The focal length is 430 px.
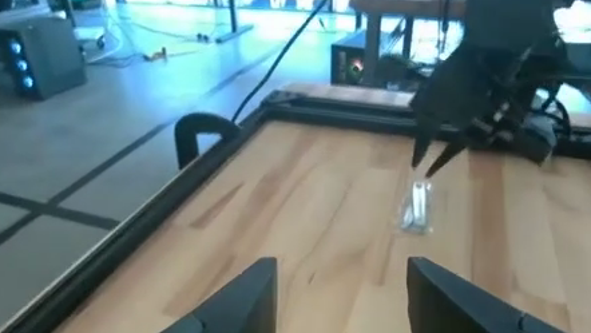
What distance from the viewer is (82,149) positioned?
2622mm

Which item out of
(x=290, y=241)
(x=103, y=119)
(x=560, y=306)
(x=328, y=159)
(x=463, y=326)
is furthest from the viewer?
(x=103, y=119)

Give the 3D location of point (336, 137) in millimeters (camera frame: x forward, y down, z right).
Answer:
(662, -44, 62)

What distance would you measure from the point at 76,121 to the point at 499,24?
313.3 cm

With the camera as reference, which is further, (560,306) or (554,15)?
(560,306)

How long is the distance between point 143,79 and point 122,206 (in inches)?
74.35

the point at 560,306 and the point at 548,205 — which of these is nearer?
the point at 560,306

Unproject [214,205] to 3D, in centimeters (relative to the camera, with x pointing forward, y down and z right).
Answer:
(51.0, 4.6, -9.5)

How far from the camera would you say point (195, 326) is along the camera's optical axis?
0.066 metres

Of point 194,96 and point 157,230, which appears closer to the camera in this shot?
point 157,230

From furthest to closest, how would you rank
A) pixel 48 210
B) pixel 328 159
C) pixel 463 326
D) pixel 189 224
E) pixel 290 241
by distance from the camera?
pixel 48 210, pixel 328 159, pixel 189 224, pixel 290 241, pixel 463 326

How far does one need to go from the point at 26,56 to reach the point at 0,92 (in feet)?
1.757

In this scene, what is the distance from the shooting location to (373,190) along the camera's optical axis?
1.724ft

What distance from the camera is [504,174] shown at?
0.550m

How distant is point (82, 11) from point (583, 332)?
18.518 ft

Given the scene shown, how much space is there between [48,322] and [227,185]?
0.253 m

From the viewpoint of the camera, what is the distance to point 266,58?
4140 millimetres

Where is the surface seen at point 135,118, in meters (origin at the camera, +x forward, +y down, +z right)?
(3.000, -0.322, -1.084)

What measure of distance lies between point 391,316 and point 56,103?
3514mm

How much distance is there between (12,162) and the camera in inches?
98.87

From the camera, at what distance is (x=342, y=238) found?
446mm

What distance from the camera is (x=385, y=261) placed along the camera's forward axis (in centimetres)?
41.4

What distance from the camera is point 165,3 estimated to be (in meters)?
5.241
